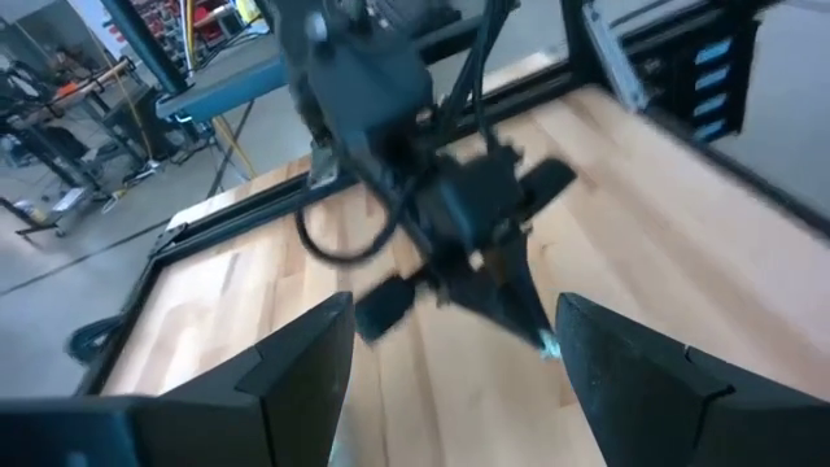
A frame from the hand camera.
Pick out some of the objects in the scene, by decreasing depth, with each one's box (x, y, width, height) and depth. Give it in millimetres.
cluttered workbench: [0, 60, 150, 177]; 3178 mm
cluttered workbench: [101, 88, 729, 378]; 371 mm

